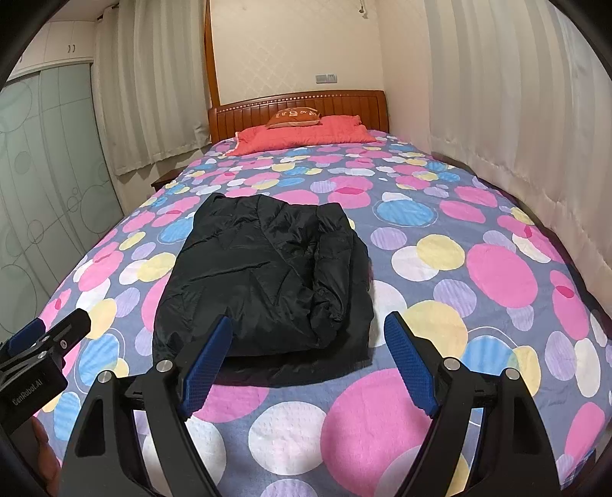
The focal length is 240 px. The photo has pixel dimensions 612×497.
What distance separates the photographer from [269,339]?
0.721ft

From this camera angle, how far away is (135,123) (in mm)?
1489

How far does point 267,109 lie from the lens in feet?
5.43

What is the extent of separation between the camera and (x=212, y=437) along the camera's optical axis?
183 millimetres

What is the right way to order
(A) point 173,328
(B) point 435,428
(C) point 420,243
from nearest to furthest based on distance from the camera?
1. (B) point 435,428
2. (A) point 173,328
3. (C) point 420,243

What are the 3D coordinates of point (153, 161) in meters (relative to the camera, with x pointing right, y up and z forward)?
(-1.465, 0.889, 1.696)

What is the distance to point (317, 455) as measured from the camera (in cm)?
17.1

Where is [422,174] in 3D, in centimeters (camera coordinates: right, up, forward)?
(40.4, 29.4, 74.2)

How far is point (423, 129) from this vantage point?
940 millimetres

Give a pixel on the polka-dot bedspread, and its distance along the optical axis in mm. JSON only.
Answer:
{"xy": [459, 275], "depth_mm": 336}

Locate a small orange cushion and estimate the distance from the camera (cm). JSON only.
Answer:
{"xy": [294, 116], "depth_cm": 140.2}

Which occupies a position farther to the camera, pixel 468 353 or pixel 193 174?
pixel 193 174

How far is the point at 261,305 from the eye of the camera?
0.755ft

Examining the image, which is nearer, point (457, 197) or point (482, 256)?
point (482, 256)

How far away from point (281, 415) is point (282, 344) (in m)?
0.09

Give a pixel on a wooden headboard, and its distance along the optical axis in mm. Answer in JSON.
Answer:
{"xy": [244, 111], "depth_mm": 1648}

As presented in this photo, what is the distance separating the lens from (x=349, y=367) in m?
0.26

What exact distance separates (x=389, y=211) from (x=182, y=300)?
18.97 inches

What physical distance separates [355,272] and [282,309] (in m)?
0.14

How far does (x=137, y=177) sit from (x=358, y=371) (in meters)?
2.70
